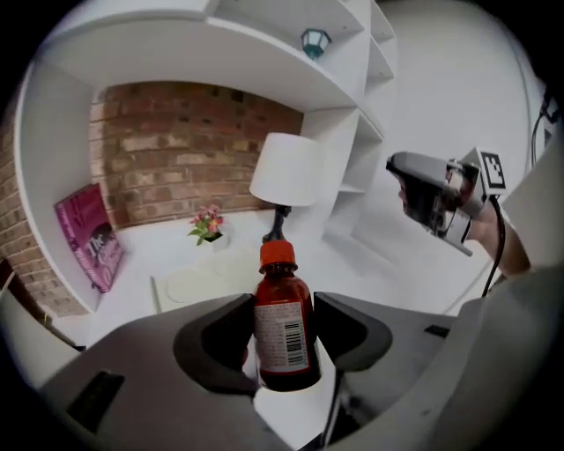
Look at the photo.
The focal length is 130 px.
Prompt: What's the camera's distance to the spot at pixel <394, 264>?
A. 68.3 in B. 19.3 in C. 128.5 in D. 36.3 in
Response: B.

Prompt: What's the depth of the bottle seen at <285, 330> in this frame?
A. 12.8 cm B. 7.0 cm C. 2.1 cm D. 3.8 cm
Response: B.

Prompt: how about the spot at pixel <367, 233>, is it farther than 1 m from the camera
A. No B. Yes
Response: A.

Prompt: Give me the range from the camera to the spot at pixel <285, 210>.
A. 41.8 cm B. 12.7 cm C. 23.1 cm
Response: A.

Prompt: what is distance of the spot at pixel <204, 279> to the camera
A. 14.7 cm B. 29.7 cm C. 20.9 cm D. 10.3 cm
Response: B.

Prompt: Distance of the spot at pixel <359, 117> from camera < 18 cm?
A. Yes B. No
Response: B.

